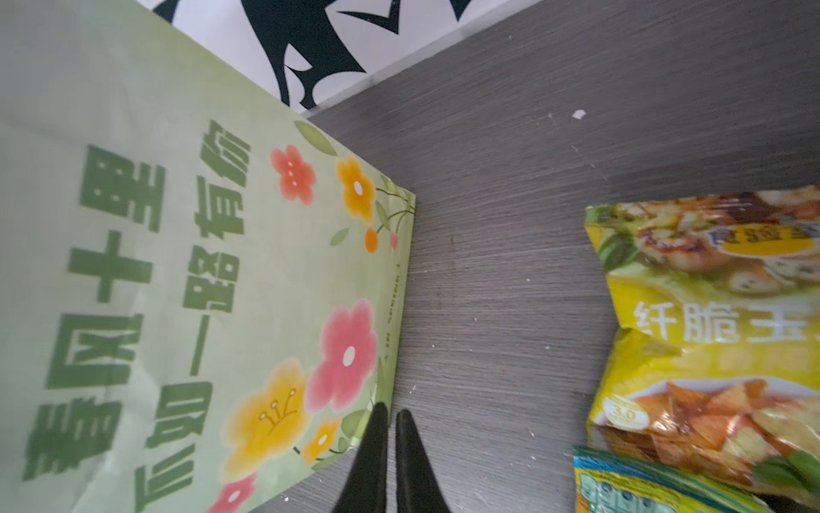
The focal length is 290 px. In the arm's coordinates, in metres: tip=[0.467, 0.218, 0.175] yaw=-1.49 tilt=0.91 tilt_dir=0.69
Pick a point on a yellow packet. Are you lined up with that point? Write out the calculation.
Yellow packet: pixel (710, 332)
Where the gripper would land if lowered vertically: (510, 371)
Error right in the image: about 0.099 m
Error up in the image: about 0.026 m
Image right, in the arm's axes = (cos(yaw), sin(yaw)) = (cos(-1.49), sin(-1.49)) = (0.081, -0.997)
Image up, in the arm's axes = (-sin(yaw), cos(yaw)) = (0.997, 0.081)
Move = error right * image right + error up * image up = 0.099 * (0.081, -0.997) + 0.026 * (0.997, 0.081) = (0.034, -0.097) m
Goal = tip + move = (0.467, 0.218) + (0.034, -0.097) = (0.501, 0.121) m
Distance to move = sqrt(0.034^2 + (-0.097)^2) = 0.103 m
Lined up (within 0.02 m)? 0.103 >= 0.02, so no
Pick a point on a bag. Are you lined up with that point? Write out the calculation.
Bag: pixel (177, 266)
Where the gripper would land if lowered vertically: (510, 371)
Error right in the image: about -0.062 m
Error up in the image: about 0.049 m
Image right, in the arm's axes = (cos(yaw), sin(yaw)) = (cos(-1.49), sin(-1.49)) = (0.081, -0.997)
Image up, in the arm's axes = (-sin(yaw), cos(yaw)) = (0.997, 0.081)
Move = error right * image right + error up * image up = -0.062 * (0.081, -0.997) + 0.049 * (0.997, 0.081) = (0.044, 0.066) m
Goal = tip + move = (0.467, 0.218) + (0.044, 0.066) = (0.511, 0.284) m
Distance to move = sqrt(0.044^2 + 0.066^2) = 0.079 m
Lined up (within 0.02 m)? 0.079 >= 0.02, so no
